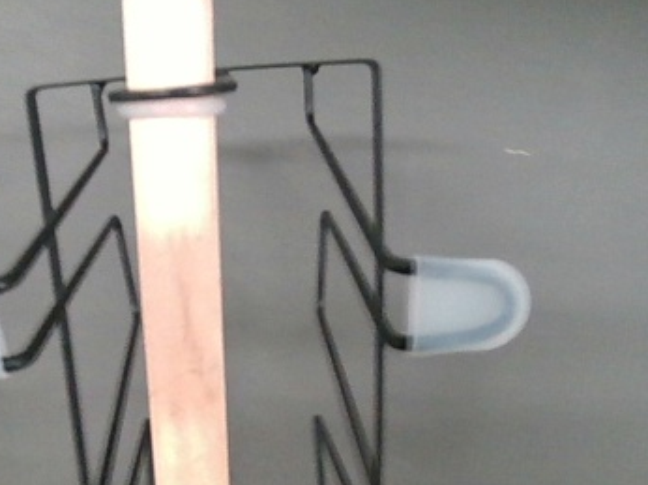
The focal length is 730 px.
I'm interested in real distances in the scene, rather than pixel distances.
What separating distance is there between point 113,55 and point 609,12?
10.89 inches

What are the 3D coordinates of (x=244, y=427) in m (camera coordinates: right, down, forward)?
(-0.049, 0.114, 0.433)

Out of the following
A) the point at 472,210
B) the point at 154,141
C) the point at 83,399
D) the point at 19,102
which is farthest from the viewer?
the point at 472,210

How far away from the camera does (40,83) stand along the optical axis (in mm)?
389

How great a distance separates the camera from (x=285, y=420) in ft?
1.44

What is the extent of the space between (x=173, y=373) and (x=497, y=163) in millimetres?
348

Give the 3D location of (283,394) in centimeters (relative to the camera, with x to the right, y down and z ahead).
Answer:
(-2.5, 9.2, 43.5)

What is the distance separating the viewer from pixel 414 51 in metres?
0.42

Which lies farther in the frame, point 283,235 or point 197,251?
point 283,235

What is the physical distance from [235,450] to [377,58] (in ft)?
0.80

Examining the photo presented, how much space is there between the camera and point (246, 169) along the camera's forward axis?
41.5 cm

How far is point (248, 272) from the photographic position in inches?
16.61

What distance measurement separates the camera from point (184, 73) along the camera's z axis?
0.375 feet

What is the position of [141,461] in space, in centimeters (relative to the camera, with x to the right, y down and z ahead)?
(-11.2, 13.4, 42.4)

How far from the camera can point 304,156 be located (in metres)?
0.42

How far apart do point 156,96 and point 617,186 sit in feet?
1.29

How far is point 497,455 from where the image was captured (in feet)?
1.52

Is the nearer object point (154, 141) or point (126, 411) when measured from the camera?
point (154, 141)

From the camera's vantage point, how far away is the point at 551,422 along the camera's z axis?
468 mm

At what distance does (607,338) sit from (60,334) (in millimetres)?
333

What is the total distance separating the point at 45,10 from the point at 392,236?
0.744ft

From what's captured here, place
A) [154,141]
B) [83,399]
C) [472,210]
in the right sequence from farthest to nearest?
[472,210]
[83,399]
[154,141]

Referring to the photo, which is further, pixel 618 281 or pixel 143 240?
pixel 618 281
